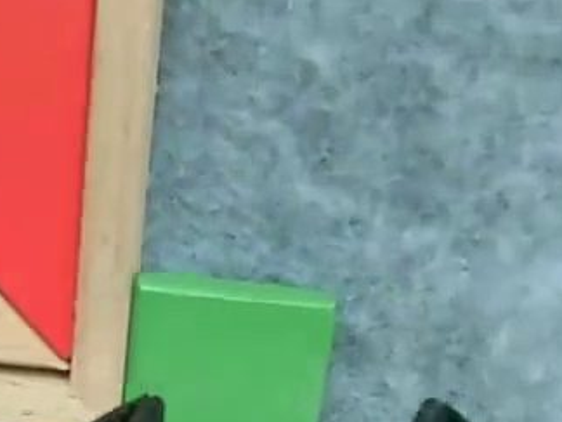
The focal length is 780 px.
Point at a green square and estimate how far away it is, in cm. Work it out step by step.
Position in the image: (233, 351)
Endpoints: (127, 364), (324, 387)
Span in pixels = √((324 − 127)² + (387 − 364)²) = 198 px
Physical span ≈ 3.4 cm
Depth = focal length × physical span ÷ span in pixels = 780 × 3.4 ÷ 198 = 13.4 cm
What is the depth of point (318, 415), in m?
0.137
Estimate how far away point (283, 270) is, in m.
0.140
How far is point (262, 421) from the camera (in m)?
0.138
